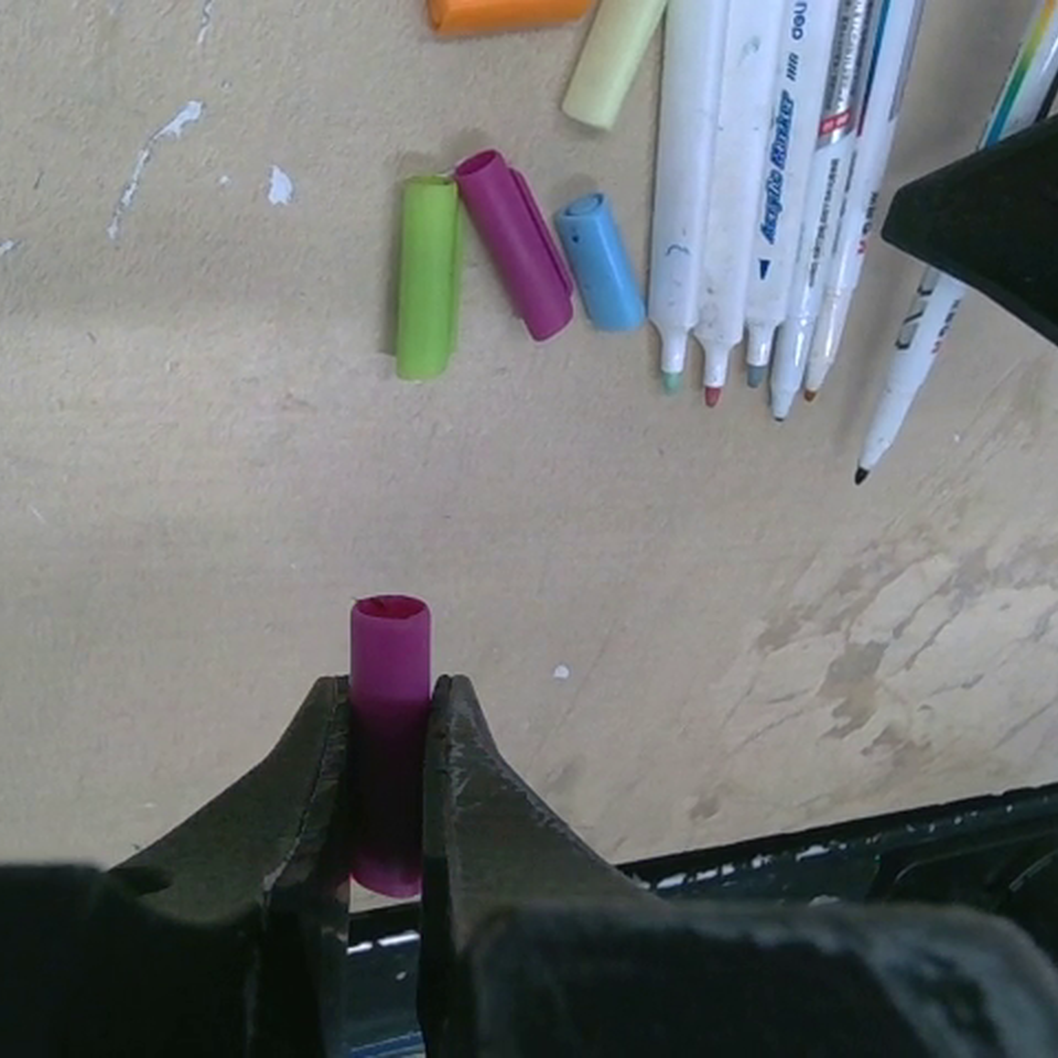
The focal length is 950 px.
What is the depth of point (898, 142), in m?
0.233
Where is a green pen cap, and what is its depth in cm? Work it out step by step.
Pixel: (430, 197)
Edges: (425, 378), (434, 178)
Span in the image = sqrt((434 - 425)^2 + (378 - 178)^2) = 200 px
Real span: about 4.2 cm
Distance = focal length * real span / span in the image = 950 * 4.2 / 200 = 19.9 cm
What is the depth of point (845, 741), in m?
0.365
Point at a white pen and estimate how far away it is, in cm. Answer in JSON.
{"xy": [697, 89], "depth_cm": 19.8}
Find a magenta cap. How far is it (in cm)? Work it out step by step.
Pixel: (501, 208)
Edges: (476, 154), (561, 328)
Span in the image = sqrt((561 - 476)^2 + (328 - 154)^2) = 194 px
Real span: about 4.2 cm
Distance = focal length * real span / span in the image = 950 * 4.2 / 194 = 20.6 cm
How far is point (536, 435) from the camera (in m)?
0.242
